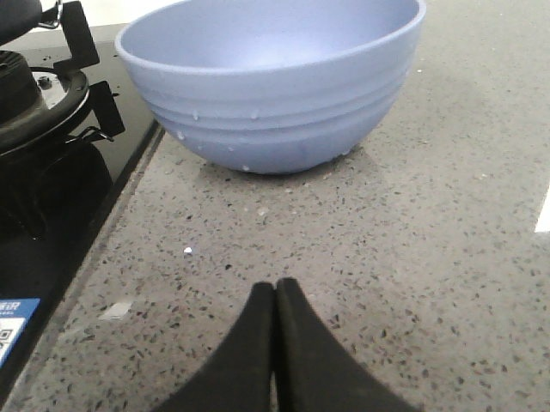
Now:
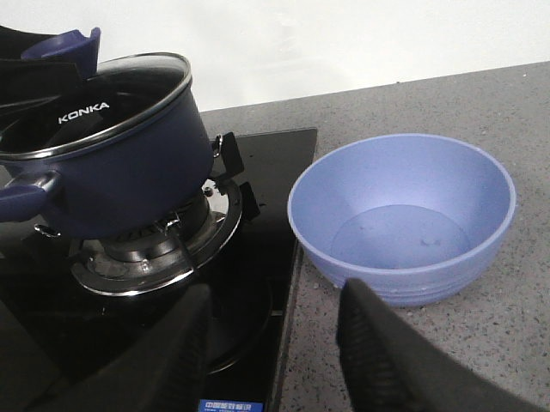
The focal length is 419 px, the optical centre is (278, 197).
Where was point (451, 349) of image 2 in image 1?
[338, 222]
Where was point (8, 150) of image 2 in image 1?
out of view
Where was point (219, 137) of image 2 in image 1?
[59, 4]
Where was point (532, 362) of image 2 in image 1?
[444, 228]
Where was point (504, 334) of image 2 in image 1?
[408, 202]
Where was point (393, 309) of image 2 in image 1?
[267, 186]
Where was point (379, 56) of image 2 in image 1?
out of view
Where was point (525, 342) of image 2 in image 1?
[434, 208]
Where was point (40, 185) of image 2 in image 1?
out of view
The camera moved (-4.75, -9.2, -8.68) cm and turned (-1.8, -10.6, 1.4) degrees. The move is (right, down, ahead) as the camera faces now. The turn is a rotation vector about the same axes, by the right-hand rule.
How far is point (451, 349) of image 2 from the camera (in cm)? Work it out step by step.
Same point in image 1: (338, 222)
Lens distortion: small
With the camera's turn undone = (338, 222) rotated by (1.8, 10.6, -1.4) degrees = (421, 207)
Parallax in y = 207 - 349 = -142 px
Pixels from centre = 207 - 197 = 10 px
Depth = (focal length × move down - pixels from centre × move ahead) / parallax = (419 × (-9.2) - 10 × (-8.68)) / (-142) = (-3854.8 - (-86.8)) / (-142) = -3768 / (-142) = 26.5 cm
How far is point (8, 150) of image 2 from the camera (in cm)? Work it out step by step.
Same point in image 1: out of view, so can't triangulate
Depth ≈ 30.4 cm
